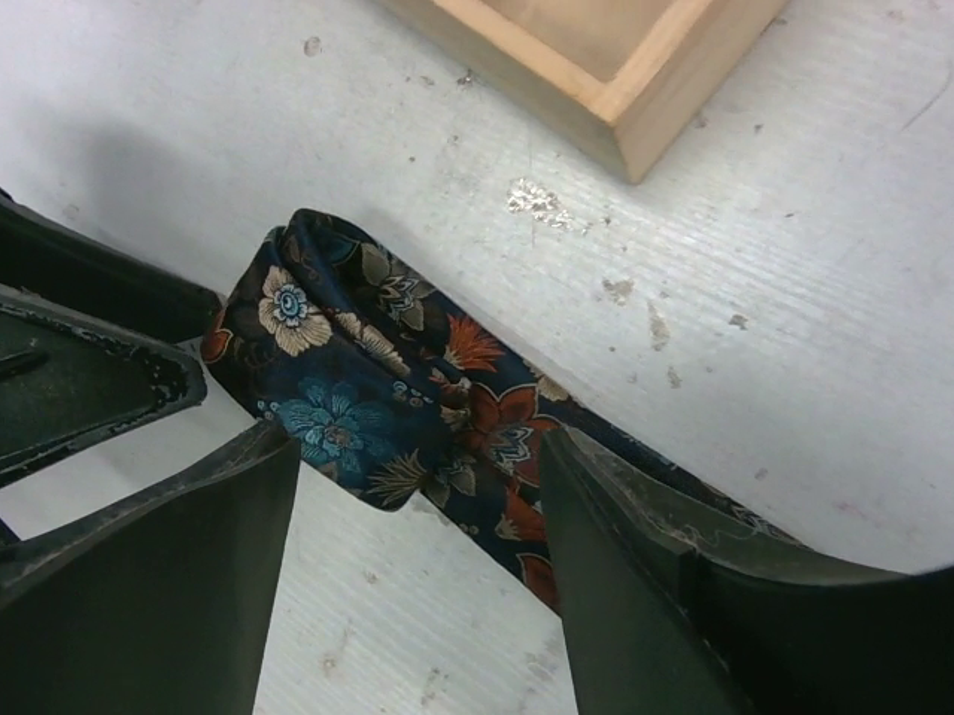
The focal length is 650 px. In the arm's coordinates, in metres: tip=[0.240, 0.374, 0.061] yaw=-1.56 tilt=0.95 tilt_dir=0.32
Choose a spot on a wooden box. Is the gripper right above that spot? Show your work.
Wooden box: pixel (540, 52)
Going straight down, the gripper lands at: (460, 424)
Offset right in the image: about 0.030 m
Offset up in the image: about 0.084 m
Image right, in the arm's axes = (cos(yaw), sin(yaw)) = (cos(-1.56), sin(-1.56)) = (0.011, -1.000)
Image up, in the arm's axes = (-sin(yaw), cos(yaw)) = (1.000, 0.011)
Move = offset right * image right + offset up * image up = 0.030 * (0.011, -1.000) + 0.084 * (1.000, 0.011) = (0.084, -0.029) m
Target = tip + move = (0.240, 0.374) + (0.084, -0.029) = (0.324, 0.345) m
Distance to move = sqrt(0.084^2 + (-0.029)^2) = 0.089 m
Lined up (within 0.02 m)? 0.089 >= 0.02, so no
